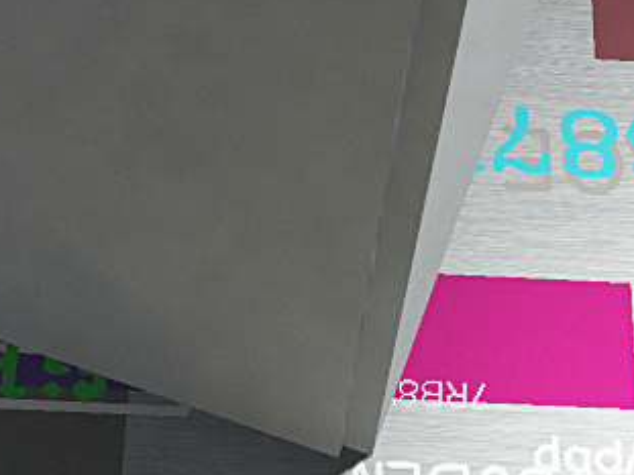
### I'd like to know which is nearer the camera: pixel (257,270) or pixel (331,121).
pixel (331,121)

### Depth of pixel (441,213) minus depth of pixel (372,80), in m?
About 0.099 m further away.

### What's the spatial distance between pixel (198,319) and pixel (331,121), in m?
Roughly 0.103 m.

### What's the as-the-crow-flies distance from pixel (372,80) to pixel (423,135), in m?
About 0.021 m, straight-line.

